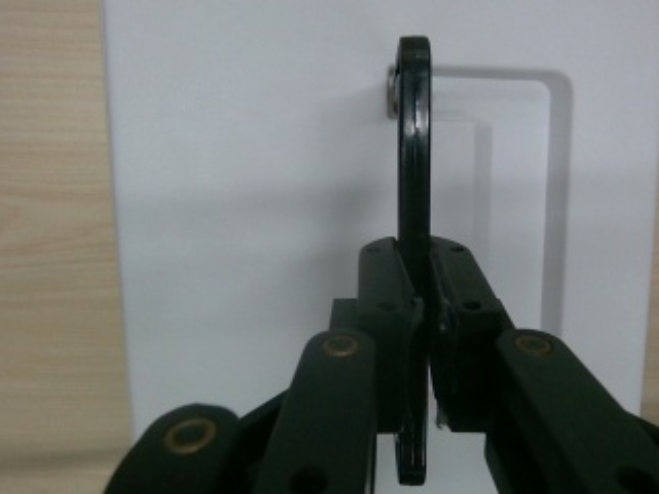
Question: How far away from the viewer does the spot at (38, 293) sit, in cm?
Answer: 28.8 cm, roughly.

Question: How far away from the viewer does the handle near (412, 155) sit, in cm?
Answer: 9.2 cm, roughly.

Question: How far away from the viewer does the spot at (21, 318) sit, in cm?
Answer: 29.1 cm, roughly.

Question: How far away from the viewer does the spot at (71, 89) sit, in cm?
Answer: 26.8 cm, roughly.

